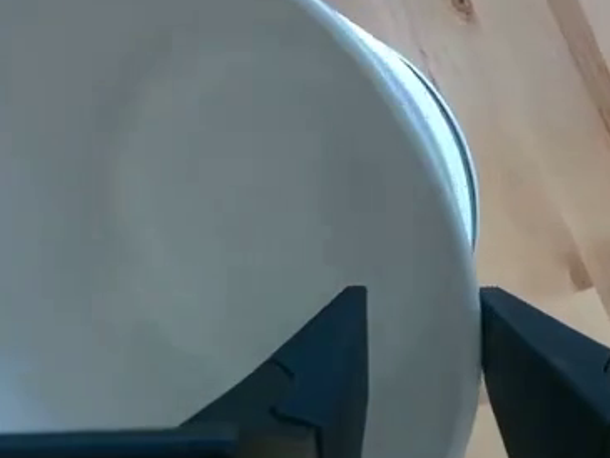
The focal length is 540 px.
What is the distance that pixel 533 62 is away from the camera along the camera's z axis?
0.25 meters

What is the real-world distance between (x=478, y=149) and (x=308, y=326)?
20.6 centimetres

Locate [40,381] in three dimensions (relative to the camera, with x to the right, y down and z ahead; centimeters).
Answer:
(-7.5, 4.4, 17.0)

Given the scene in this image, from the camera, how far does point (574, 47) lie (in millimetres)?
238

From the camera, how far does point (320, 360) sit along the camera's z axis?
0.241 ft

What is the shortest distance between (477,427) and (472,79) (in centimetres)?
19.1

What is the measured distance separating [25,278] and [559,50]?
9.15 inches

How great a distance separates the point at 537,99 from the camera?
0.816ft

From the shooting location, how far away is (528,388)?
7.8 centimetres

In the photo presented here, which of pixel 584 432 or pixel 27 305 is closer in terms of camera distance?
pixel 584 432

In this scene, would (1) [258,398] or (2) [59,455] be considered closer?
(2) [59,455]

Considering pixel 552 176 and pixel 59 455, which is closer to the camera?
pixel 59 455

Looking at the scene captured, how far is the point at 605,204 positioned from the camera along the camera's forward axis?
0.811 ft

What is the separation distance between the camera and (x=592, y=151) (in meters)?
0.24

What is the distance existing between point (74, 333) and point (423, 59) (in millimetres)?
194

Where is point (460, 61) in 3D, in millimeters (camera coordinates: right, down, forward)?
(76, -83, 258)

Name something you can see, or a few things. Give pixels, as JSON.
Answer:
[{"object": "white bowl", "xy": [136, 203]}]

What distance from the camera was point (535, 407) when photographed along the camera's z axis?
7.6 centimetres
